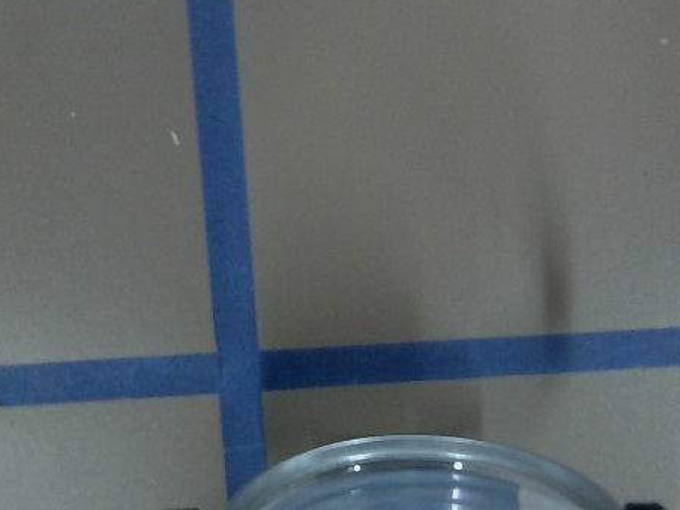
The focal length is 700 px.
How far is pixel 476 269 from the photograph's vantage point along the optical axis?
17.0cm

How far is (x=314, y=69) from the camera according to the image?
0.163 m

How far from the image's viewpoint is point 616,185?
169 millimetres

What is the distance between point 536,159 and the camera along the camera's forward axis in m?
0.168

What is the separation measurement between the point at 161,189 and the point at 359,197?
46 millimetres

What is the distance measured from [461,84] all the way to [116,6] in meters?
0.081

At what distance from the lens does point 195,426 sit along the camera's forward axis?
0.559 ft

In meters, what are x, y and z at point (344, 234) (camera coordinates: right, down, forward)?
(0.001, -0.005, 0.167)

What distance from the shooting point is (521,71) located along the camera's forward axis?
0.165m

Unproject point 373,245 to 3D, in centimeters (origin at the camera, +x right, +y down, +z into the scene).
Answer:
(0.8, -0.2, 16.8)

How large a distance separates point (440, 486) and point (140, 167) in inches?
4.10

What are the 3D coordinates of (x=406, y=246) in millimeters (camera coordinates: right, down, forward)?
(16, -2, 168)

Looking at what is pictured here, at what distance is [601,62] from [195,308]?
113 millimetres

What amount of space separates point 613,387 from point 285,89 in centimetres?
11.0

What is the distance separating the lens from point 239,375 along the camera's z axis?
170mm

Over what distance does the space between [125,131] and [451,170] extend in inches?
3.02

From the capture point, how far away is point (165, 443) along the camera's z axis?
0.560ft

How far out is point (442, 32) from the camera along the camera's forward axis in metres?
0.164
